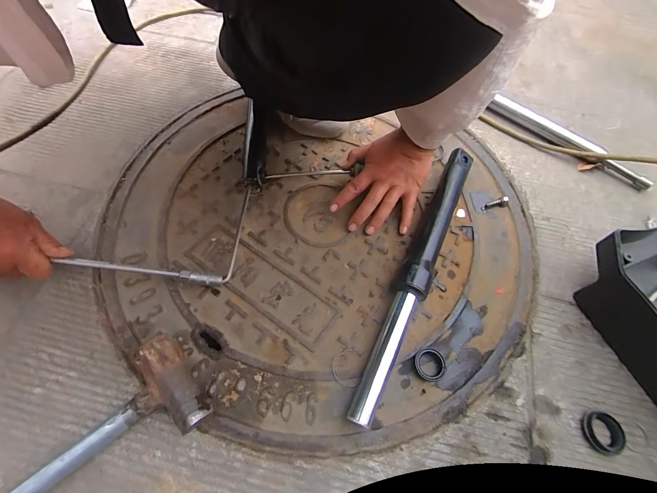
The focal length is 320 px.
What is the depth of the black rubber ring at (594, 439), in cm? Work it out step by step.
Opposite edges: (582, 432), (624, 432)
Physical span ≈ 4.5 cm
Span in pixels = 624 − 582 = 42 px
Distance from the camera = focal length × physical span ÷ span in pixels = 320 × 4.5 ÷ 42 = 34.3 cm
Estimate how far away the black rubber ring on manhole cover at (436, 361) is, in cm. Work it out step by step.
Opposite edges: (429, 347), (429, 382)
Physical span ≈ 4.0 cm
Span in pixels = 382 − 347 = 35 px
Distance from the camera = focal length × physical span ÷ span in pixels = 320 × 4.0 ÷ 35 = 36.6 cm
